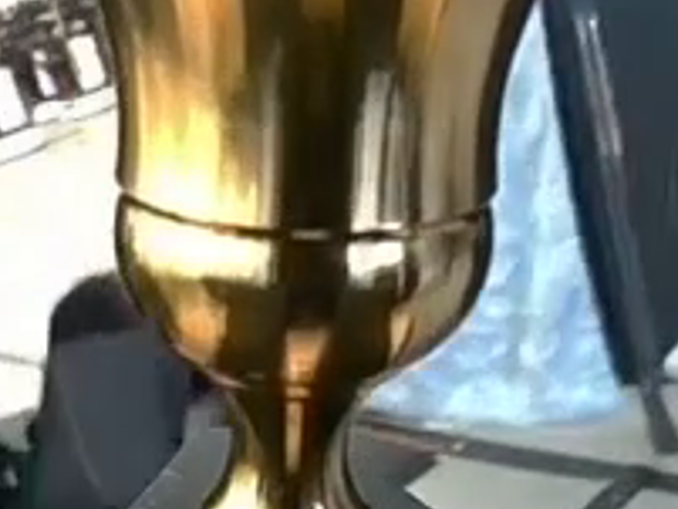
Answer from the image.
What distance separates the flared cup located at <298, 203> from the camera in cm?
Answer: Approximately 7 cm
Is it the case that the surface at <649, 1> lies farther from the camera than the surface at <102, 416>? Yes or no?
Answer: Yes
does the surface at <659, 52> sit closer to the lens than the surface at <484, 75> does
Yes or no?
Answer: No
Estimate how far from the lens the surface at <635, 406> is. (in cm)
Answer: Approximately 250 cm
